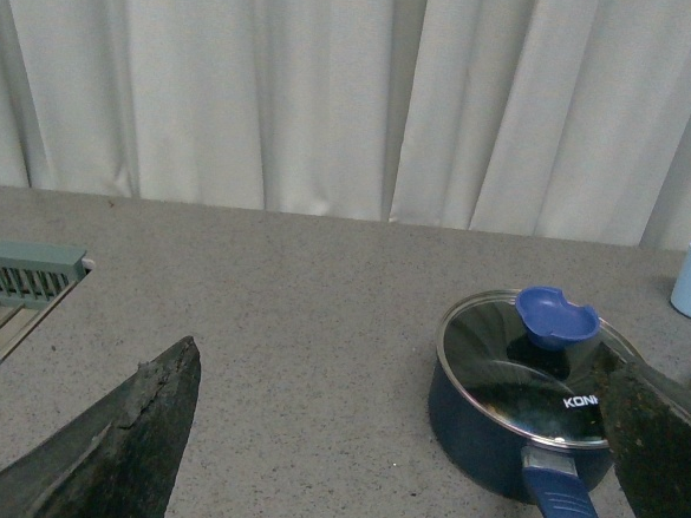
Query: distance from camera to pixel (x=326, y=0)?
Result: 58.9 cm
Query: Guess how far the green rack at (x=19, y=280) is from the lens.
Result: 63.1 cm
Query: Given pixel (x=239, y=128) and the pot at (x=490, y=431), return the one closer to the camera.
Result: The pot at (x=490, y=431)
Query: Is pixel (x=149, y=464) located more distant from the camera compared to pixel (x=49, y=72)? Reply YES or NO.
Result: NO
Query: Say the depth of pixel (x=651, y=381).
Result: 8.2 cm
